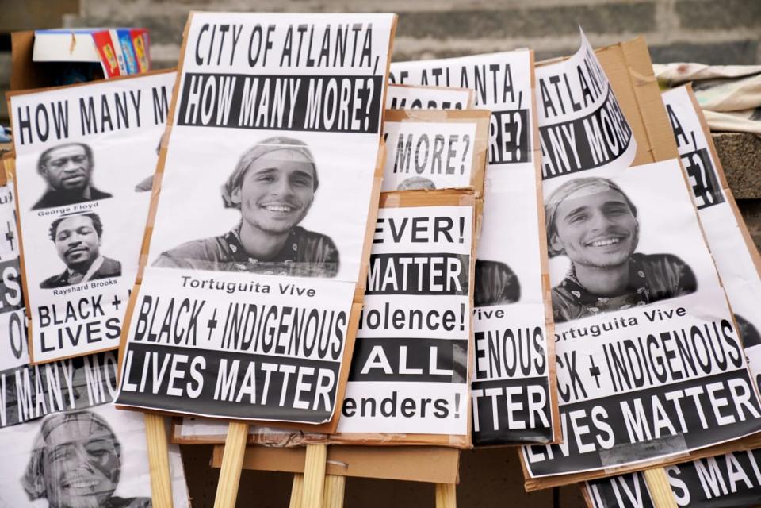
* **depth at the cardboard protest sign located at 266,225:** 1.72 meters
* **object length the cardboard protest sign located at 266,225:** 0.61 meters
* **the cardboard protest sign located at 266,225 - width:** 0.33 meters
